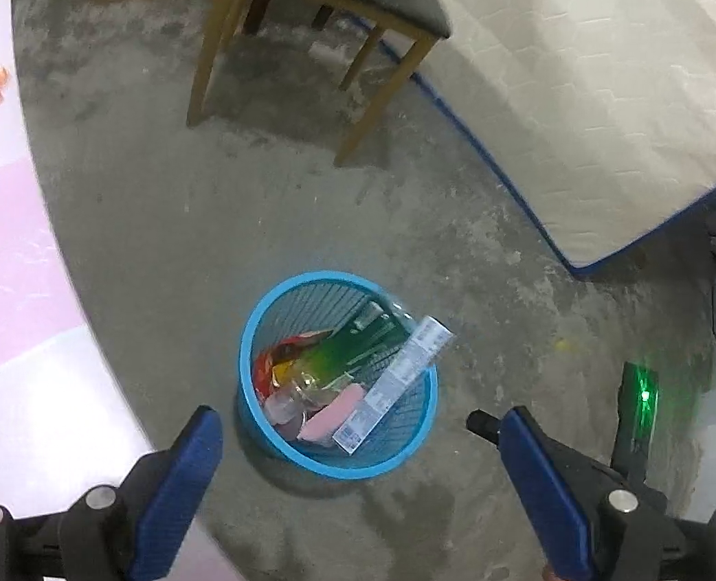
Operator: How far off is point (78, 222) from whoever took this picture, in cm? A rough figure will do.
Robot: 59 centimeters
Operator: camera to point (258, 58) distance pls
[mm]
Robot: 968 millimeters
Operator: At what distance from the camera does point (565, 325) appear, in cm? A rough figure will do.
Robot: 106 centimeters
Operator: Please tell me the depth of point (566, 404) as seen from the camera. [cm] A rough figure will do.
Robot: 94 centimeters
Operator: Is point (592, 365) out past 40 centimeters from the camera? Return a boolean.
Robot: True
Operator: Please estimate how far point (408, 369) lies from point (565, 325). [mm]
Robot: 772 millimeters
